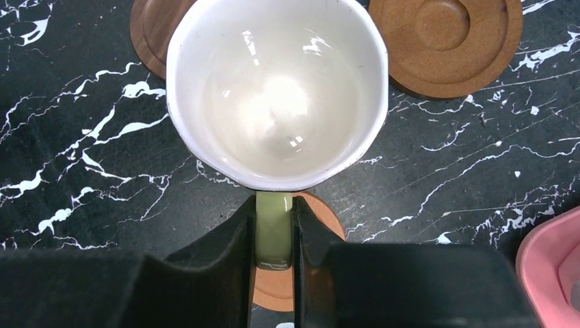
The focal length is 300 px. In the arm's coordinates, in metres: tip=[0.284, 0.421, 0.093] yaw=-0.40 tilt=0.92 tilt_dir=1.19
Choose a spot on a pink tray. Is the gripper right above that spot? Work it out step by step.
Pink tray: pixel (552, 239)
Spot straight below the gripper: (274, 202)
Offset right in the picture: about 0.195 m
Offset up in the picture: about -0.035 m
Picture right, in the arm's axes = (cos(yaw), sin(yaw)) = (cos(-0.40), sin(-0.40)) = (0.921, -0.389)
Picture up, in the arm's axes = (-sin(yaw), cos(yaw)) = (0.389, 0.921)
Move = offset right * picture right + offset up * picture up = 0.195 * (0.921, -0.389) + (-0.035) * (0.389, 0.921) = (0.166, -0.108) m
New position = tip + move = (0.284, 0.421) + (0.166, -0.108) = (0.450, 0.313) m
Distance to move = sqrt(0.166^2 + (-0.108)^2) = 0.198 m
Lined up (within 0.02 m)? 0.198 >= 0.02, so no
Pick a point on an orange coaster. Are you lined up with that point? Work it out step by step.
Orange coaster: pixel (274, 281)
Spot straight below the gripper: (274, 202)
Offset right in the picture: about -0.007 m
Offset up in the picture: about -0.064 m
Picture right, in the arm's axes = (cos(yaw), sin(yaw)) = (cos(-0.40), sin(-0.40)) = (0.921, -0.389)
Picture up, in the arm's axes = (-sin(yaw), cos(yaw)) = (0.389, 0.921)
Move = offset right * picture right + offset up * picture up = -0.007 * (0.921, -0.389) + (-0.064) * (0.389, 0.921) = (-0.031, -0.056) m
New position = tip + move = (0.284, 0.421) + (-0.031, -0.056) = (0.253, 0.365) m
Distance to move = sqrt((-0.031)^2 + (-0.056)^2) = 0.064 m
Lined up (within 0.02 m)? 0.064 >= 0.02, so no
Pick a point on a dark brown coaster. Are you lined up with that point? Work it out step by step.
Dark brown coaster: pixel (452, 37)
Spot straight below the gripper: (274, 202)
Offset right in the picture: about 0.126 m
Offset up in the picture: about 0.113 m
Picture right, in the arm's axes = (cos(yaw), sin(yaw)) = (cos(-0.40), sin(-0.40)) = (0.921, -0.389)
Picture up, in the arm's axes = (-sin(yaw), cos(yaw)) = (0.389, 0.921)
Move = offset right * picture right + offset up * picture up = 0.126 * (0.921, -0.389) + 0.113 * (0.389, 0.921) = (0.160, 0.055) m
New position = tip + move = (0.284, 0.421) + (0.160, 0.055) = (0.444, 0.476) m
Distance to move = sqrt(0.160^2 + 0.055^2) = 0.169 m
Lined up (within 0.02 m)? 0.169 >= 0.02, so no
